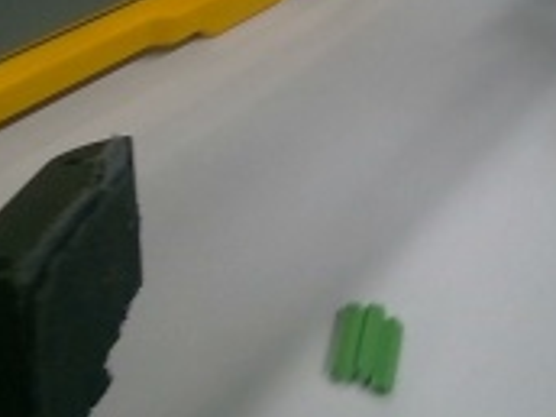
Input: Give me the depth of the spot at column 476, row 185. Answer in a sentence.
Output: In camera coordinates, the spot at column 476, row 185 has a depth of 28.0 cm.
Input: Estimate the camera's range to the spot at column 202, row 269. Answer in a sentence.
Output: Measured from the camera, the spot at column 202, row 269 is 23.2 cm away.
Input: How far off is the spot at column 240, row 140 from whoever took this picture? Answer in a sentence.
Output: Looking through the camera, the spot at column 240, row 140 is about 26.8 cm away.
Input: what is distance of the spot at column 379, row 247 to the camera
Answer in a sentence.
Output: The spot at column 379, row 247 sits 25.2 cm from the camera.
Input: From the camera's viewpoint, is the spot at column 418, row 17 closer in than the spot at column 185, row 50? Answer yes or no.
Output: no
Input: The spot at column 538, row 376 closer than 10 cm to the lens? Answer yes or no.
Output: no
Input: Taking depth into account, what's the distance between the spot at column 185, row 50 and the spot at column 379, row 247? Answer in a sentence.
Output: Measured point to point, the spot at column 185, row 50 and the spot at column 379, row 247 are 11.7 cm apart.
